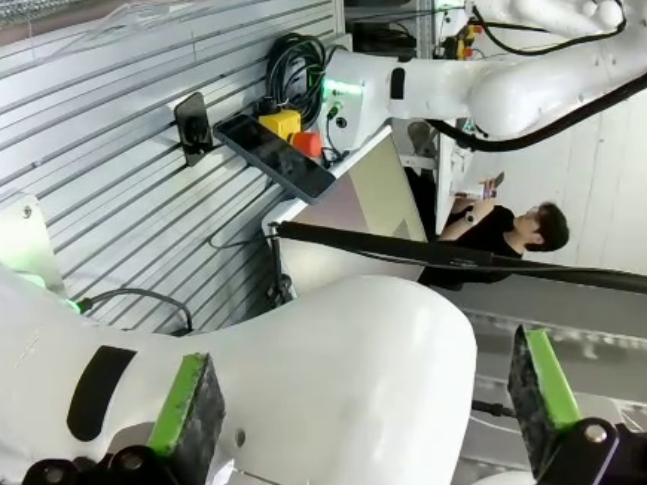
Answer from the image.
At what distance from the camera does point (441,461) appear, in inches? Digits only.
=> 9.5
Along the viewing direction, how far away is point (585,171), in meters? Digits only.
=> 3.346
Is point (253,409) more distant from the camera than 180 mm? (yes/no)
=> yes
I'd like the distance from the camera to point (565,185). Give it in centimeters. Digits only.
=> 346.8
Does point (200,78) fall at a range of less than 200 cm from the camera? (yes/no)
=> yes
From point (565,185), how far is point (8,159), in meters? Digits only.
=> 3.645
